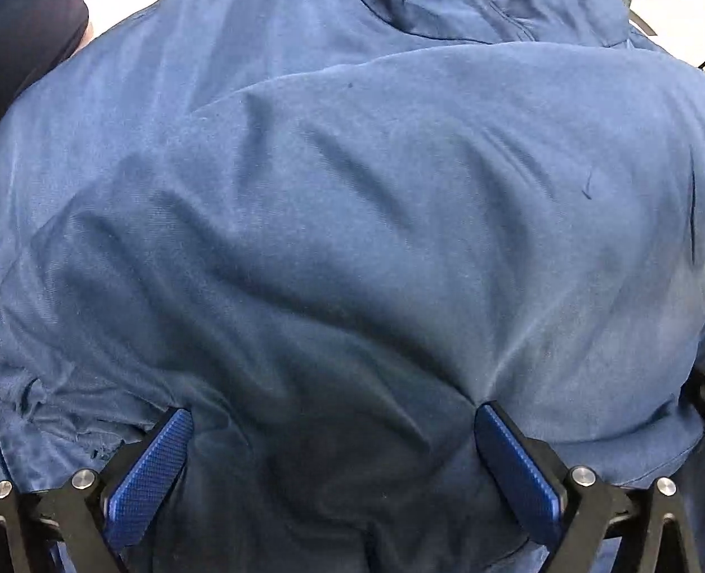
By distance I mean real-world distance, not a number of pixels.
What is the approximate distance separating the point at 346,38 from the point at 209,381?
14.4 centimetres

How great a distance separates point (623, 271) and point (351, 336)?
10.9 cm

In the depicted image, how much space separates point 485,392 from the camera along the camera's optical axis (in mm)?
99

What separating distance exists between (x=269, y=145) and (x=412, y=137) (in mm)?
45

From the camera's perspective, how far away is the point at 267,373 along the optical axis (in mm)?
96

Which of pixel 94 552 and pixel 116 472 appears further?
pixel 116 472

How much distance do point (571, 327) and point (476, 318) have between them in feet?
0.130

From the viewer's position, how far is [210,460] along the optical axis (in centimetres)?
9.1

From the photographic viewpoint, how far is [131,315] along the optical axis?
95 millimetres

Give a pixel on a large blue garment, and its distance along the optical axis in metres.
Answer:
(336,208), 0.097 metres

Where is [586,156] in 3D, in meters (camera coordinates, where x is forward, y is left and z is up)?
(0.106, -0.094, 0.053)

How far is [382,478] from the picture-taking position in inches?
3.68

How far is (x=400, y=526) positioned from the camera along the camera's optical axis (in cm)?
8.8

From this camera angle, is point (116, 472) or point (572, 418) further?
point (572, 418)

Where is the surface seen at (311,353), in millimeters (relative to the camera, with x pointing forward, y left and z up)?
(96, 12, -19)

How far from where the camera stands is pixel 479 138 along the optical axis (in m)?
0.101

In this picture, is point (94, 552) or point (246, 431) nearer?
point (94, 552)

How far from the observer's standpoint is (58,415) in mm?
91
